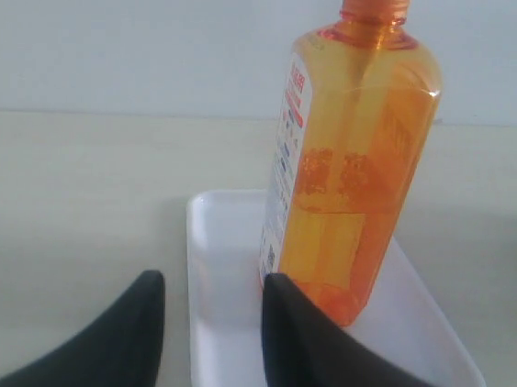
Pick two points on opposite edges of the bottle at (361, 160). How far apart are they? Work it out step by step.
Physical span ~ 9.0 cm
Opposite edges: (278, 144), (414, 170)
Span in the image = sqrt((414 - 278)**2 + (170 - 144)**2) = 138 px
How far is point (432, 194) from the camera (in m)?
0.527
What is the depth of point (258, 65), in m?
0.643
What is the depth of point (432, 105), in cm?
25.4
